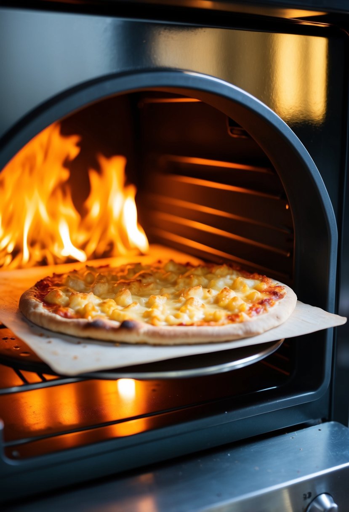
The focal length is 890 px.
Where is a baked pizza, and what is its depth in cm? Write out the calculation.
Pixel: (158, 303)
Edges: (19, 303), (296, 301)
Size in the image = √((296 − 19)² + (303 − 301)²) = 277 px
Physical size ≈ 31.1 cm
Distance from the camera = focal length × physical size ÷ size in the image = 890 × 31.1 ÷ 277 = 99.9 cm
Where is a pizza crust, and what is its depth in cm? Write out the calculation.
Pixel: (158, 331)
Edges: (21, 310), (281, 323)
Size in the image = √((281 − 21)² + (323 − 310)²) = 260 px
Physical size ≈ 27.0 cm
Distance from the camera = focal length × physical size ÷ size in the image = 890 × 27.0 ÷ 260 = 92.4 cm
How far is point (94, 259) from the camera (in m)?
1.344
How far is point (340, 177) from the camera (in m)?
1.016
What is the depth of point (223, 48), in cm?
92.4
